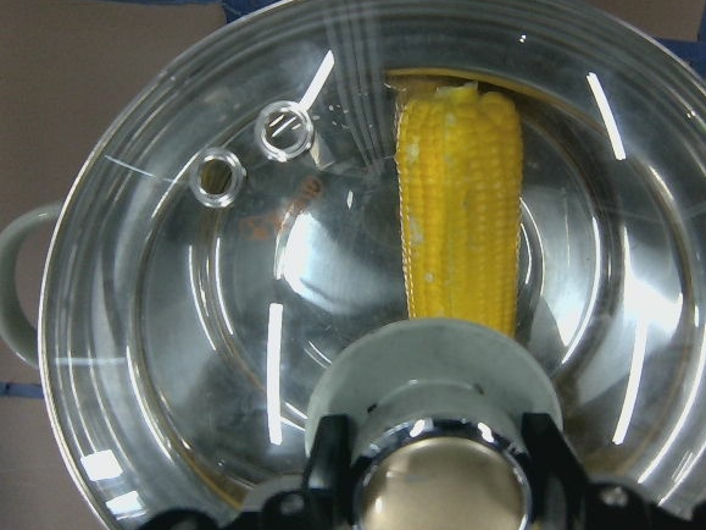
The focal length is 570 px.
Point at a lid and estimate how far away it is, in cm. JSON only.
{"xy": [160, 352], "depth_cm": 21.3}
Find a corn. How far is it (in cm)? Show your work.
Position in the image: (457, 217)
Endpoints: (401, 208), (520, 204)
Apparent size = √((520 - 401)² + (208 - 204)²) = 119 px
Real size ≈ 4.8 cm
Depth = focal length · real size / apparent size = 570 · 4.8 / 119 = 23.0 cm
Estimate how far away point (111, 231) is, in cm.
18.2
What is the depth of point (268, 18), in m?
0.182
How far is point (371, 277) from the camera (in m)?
0.285
